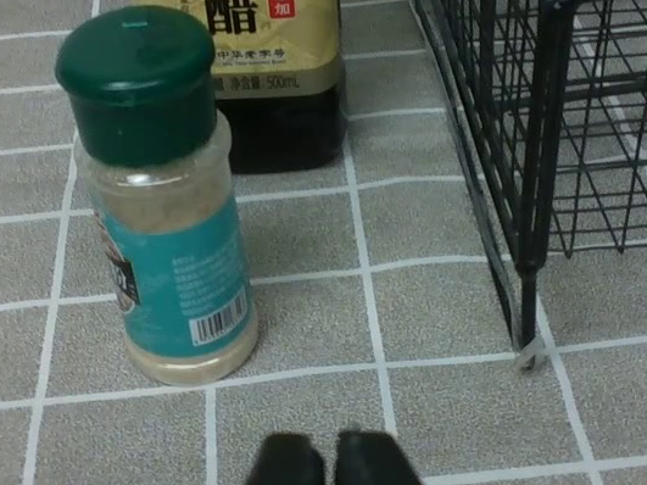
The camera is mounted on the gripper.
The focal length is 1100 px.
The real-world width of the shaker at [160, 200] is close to 3.4 centimeters.
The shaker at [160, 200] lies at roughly 25.6 centimeters from the camera.
